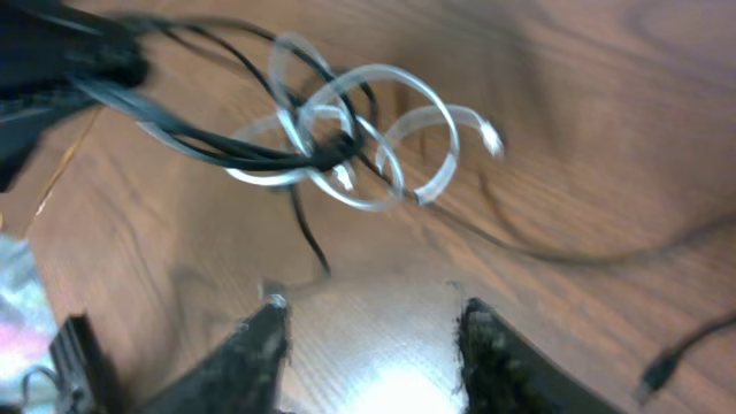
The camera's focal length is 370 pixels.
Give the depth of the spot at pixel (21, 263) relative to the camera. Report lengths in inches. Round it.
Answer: It's roughly 32 inches from the lens.
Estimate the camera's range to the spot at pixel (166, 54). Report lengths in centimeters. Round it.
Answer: I'd say 69 centimeters.
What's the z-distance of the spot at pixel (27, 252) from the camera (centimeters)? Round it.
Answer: Roughly 80 centimeters from the viewpoint.
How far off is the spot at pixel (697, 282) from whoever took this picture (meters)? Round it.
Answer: Roughly 0.23 meters.
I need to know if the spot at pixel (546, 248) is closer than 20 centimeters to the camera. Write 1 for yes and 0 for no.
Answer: 0
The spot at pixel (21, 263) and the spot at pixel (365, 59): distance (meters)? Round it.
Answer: Close to 0.88 meters.
